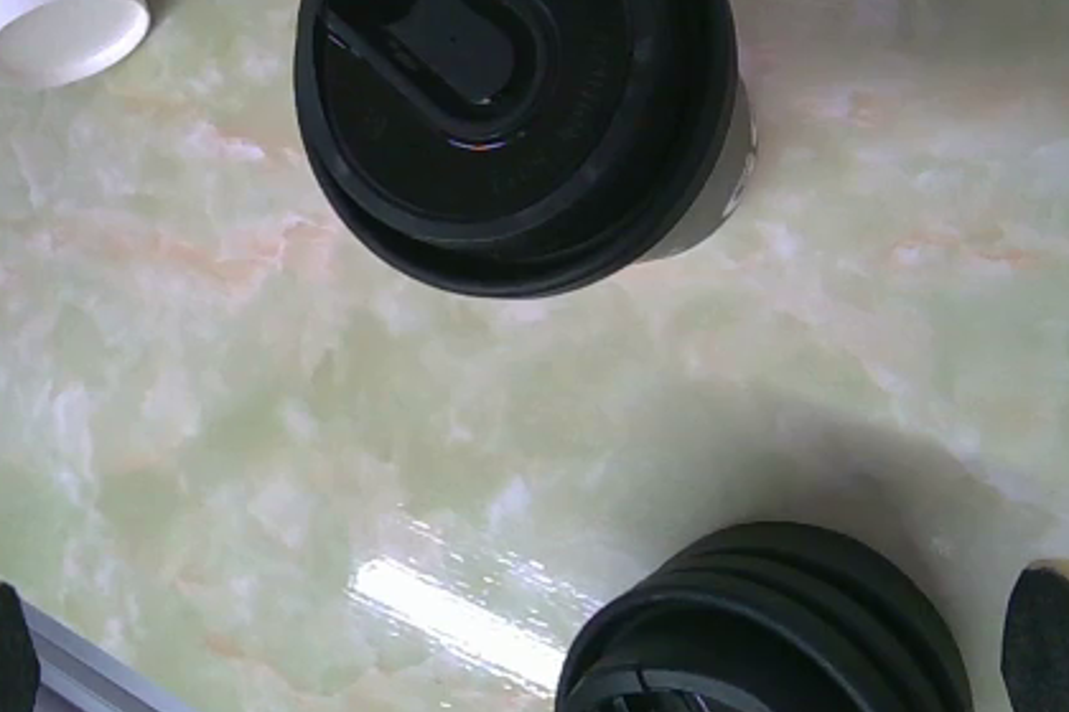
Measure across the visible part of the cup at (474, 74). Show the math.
Real span ≈ 8.1 cm
Opposite edges: (299, 109), (731, 23)
Span in the image = √((731 - 299)² + (109 - 23)²) = 440 px
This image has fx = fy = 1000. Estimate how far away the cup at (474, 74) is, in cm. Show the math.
Distance = focal length · real span / span in the image = 1000 · 8.1 / 440 = 18.4 cm
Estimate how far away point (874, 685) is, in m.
0.193
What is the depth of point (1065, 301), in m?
0.243
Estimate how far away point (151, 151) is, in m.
0.372
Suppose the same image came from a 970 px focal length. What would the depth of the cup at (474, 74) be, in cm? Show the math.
Distance = focal length · real span / span in the image = 970 · 8.1 / 440 = 17.9 cm
